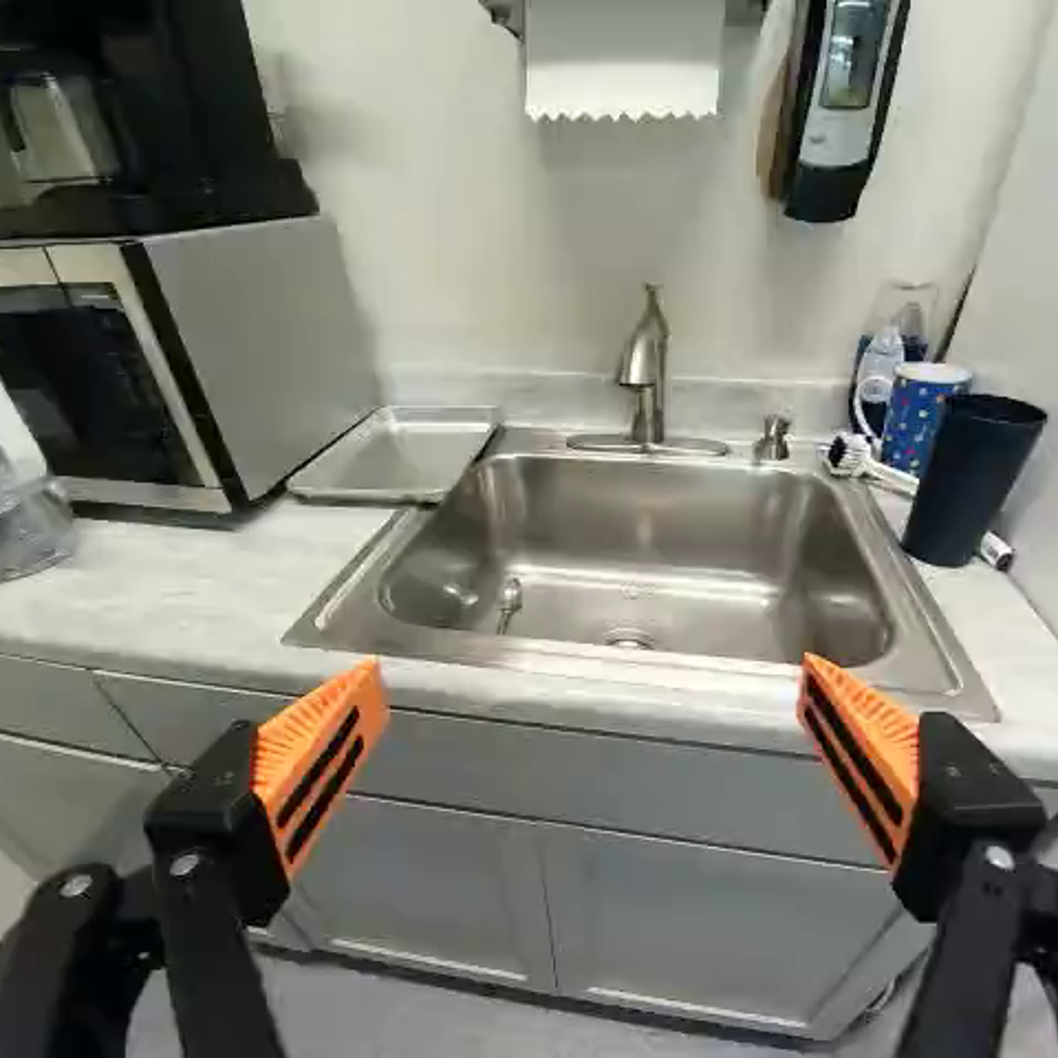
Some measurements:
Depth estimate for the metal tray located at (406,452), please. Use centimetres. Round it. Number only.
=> 83
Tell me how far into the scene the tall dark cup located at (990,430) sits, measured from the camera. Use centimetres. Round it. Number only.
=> 48
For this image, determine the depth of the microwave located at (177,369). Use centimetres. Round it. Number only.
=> 54
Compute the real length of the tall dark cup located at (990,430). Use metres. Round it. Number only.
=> 0.18
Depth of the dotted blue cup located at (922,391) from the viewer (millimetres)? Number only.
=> 670
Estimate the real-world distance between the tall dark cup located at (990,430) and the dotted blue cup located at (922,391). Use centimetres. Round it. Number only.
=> 22
